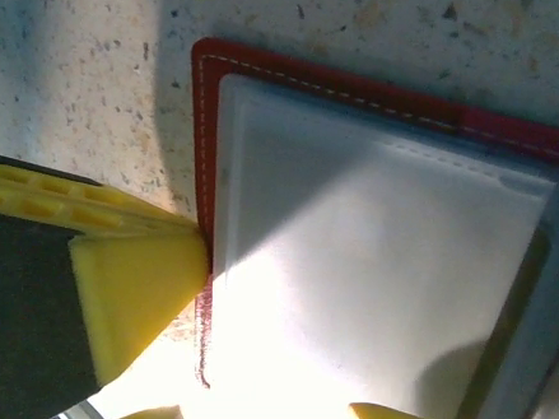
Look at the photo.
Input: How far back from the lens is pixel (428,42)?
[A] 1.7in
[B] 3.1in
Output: [B] 3.1in
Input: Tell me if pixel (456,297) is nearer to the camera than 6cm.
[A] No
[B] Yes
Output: [A] No
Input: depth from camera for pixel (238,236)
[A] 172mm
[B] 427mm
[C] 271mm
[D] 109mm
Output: [D] 109mm
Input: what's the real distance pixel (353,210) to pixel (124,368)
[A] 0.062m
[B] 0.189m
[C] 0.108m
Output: [A] 0.062m
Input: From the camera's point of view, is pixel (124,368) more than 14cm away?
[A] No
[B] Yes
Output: [A] No
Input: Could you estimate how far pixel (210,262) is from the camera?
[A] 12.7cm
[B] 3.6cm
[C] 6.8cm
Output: [A] 12.7cm
